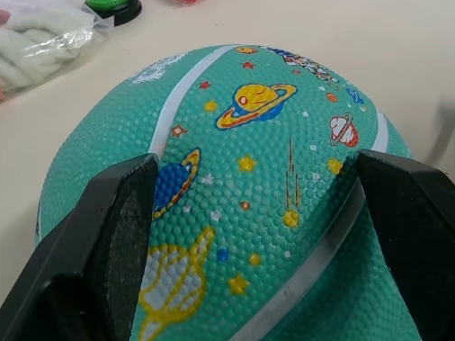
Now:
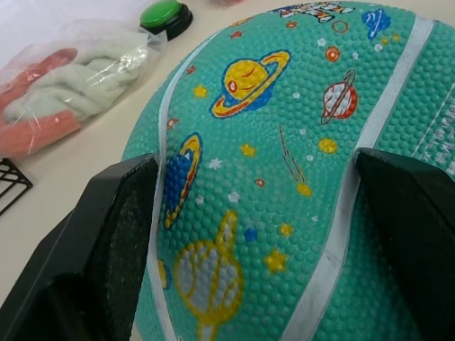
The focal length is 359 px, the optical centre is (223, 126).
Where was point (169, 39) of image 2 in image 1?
[115, 25]
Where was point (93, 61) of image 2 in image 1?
[29, 31]
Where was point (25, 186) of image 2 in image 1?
out of view
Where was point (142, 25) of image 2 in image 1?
[88, 4]
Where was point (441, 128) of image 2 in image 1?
hidden
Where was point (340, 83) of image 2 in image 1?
moved
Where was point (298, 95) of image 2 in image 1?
moved
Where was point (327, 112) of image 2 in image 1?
moved
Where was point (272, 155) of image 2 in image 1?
moved
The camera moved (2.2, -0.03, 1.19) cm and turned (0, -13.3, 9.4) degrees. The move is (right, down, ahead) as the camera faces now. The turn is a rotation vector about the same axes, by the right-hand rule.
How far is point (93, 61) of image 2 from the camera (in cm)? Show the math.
In image 1: (29, 31)
Lens distortion: small
Corrected for the turn = (29, 31) rotated by (0, 13.3, -9.4) degrees = (115, 63)
Parallax in x = 115 - 93 = 22 px
Pixels from centre = 115 - 223 = -108 px
Depth = (focal length * move right - pixels from centre * move ahead) / parallax = (359 * 2.2 - (-108) * 1.19) / 22 = (789.8 - (-128.52)) / 22 = 918.32 / 22 = 41.7 cm
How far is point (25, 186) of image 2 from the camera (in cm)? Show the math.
In image 1: out of view, so can't triangulate
Depth by eye: about 37.4 cm
